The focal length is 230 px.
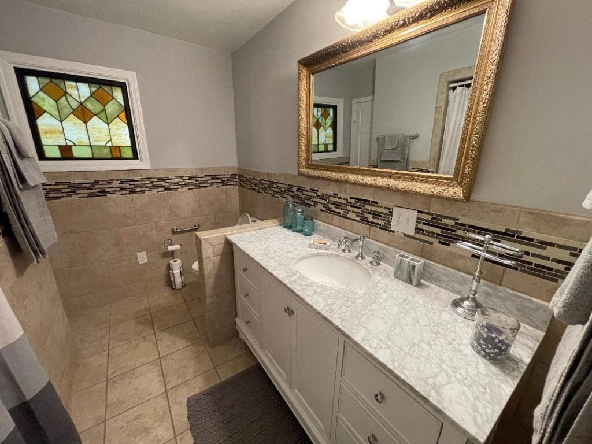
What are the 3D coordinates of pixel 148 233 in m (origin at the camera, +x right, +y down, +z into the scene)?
(-1.35, 0.10, 2.15)

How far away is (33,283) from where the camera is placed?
1.16m

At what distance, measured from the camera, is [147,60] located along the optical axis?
6.03 feet

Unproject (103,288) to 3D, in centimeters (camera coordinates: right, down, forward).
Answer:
(-170, 59, 207)

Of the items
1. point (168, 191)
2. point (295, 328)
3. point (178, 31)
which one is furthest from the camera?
point (168, 191)

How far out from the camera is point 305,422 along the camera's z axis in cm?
105

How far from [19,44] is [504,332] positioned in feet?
9.20

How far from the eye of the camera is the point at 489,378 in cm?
58

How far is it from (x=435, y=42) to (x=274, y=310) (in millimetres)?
1325

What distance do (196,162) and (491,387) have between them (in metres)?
2.37

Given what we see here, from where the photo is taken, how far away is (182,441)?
44.8 inches

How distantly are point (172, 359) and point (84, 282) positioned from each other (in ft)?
3.64

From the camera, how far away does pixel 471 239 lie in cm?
88

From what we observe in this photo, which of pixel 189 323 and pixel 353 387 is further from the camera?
pixel 189 323

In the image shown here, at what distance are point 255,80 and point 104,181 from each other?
147cm

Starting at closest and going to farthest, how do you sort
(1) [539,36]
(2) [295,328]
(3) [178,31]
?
(1) [539,36]
(2) [295,328]
(3) [178,31]

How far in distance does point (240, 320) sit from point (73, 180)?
165 cm

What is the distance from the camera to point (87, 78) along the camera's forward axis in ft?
5.62

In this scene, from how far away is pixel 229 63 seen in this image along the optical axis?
2164mm

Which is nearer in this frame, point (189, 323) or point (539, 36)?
point (539, 36)

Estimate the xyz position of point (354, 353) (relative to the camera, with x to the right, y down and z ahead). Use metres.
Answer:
(0.18, 0.42, 0.74)

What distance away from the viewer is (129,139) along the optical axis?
76.2 inches

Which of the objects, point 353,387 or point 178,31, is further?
point 178,31
